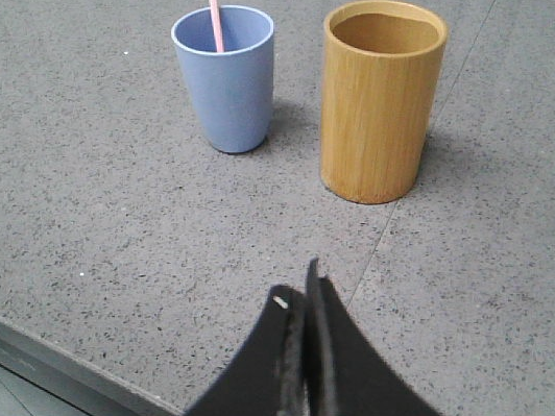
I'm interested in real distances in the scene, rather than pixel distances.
Determine the distance from the point at (262, 248) to the point at (544, 323). 19.0 centimetres
Where along the depth axis is the point at (254, 349), counting from the camera? 8.6 centimetres
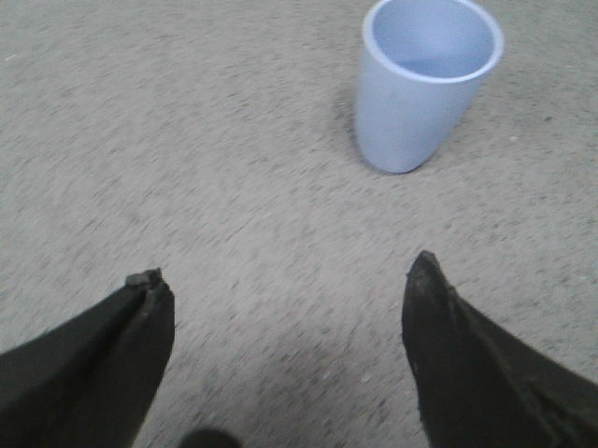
Determine the distance from the point at (258, 96) to the point at (15, 234). 20.3 centimetres
Where along the depth axis is the point at (86, 49), counting from the camera? 40.4 centimetres
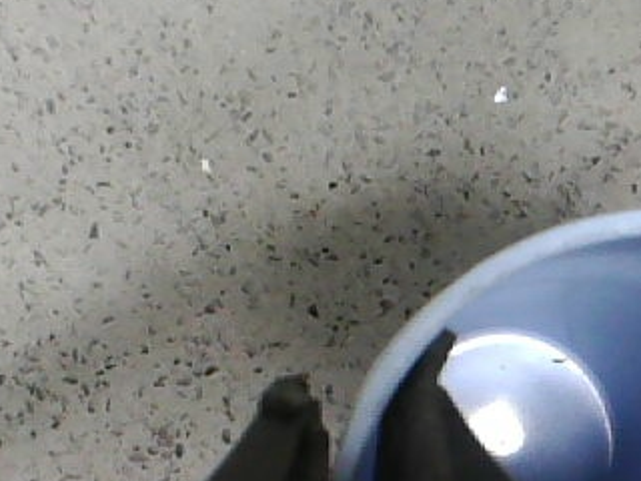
Determine the distance from the point at (53, 97) to the point at (221, 443). 8.9 centimetres
Where along the depth axis is the point at (53, 97), counting from the camera? 23.2 centimetres
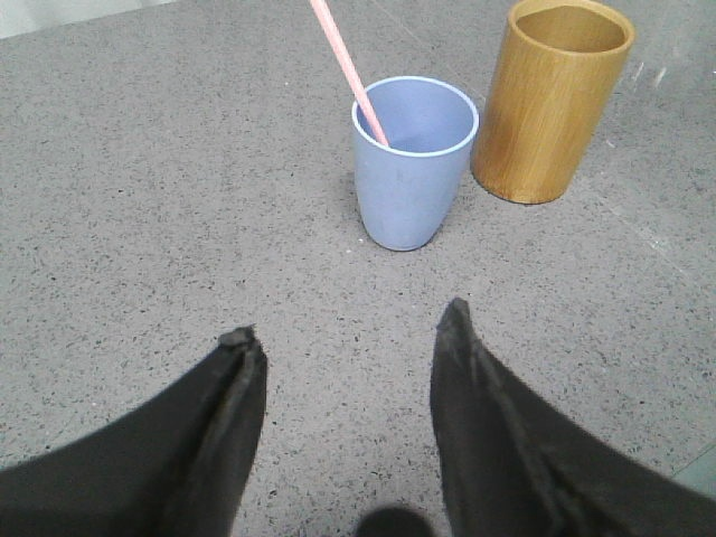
Determine the distance from the point at (12, 470) to the point at (482, 77). 54.7 centimetres
Where along the depth axis is the point at (482, 77), counting from the camera? 54.9 centimetres
